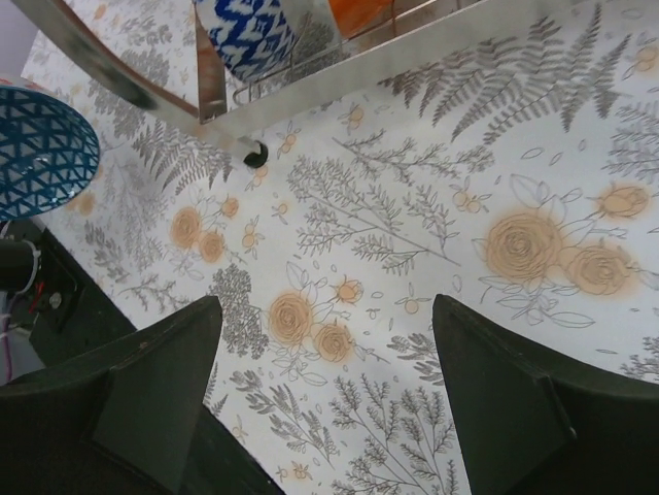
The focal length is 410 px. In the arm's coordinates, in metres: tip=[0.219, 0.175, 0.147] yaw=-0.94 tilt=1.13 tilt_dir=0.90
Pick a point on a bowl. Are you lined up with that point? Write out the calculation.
Bowl: pixel (48, 143)
Spot straight below the gripper: (426, 314)
Offset right in the image ≈ -0.268 m
Offset up in the image ≈ 0.135 m
Image right, in the arm's axes = (cos(yaw), sin(yaw)) = (cos(-0.94), sin(-0.94)) = (0.590, -0.808)
Image up, in the arm's axes = (-sin(yaw), cos(yaw)) = (0.808, 0.590)
Move = offset right × image right + offset up × image up = -0.268 × (0.590, -0.808) + 0.135 × (0.808, 0.590) = (-0.049, 0.296) m
New position = tip + move = (0.219, 0.175) + (-0.049, 0.296) = (0.170, 0.471) m
Length of the move = √((-0.049)² + 0.296²) = 0.300 m
Lined up (within 0.02 m)? 0.300 ≥ 0.02, so no
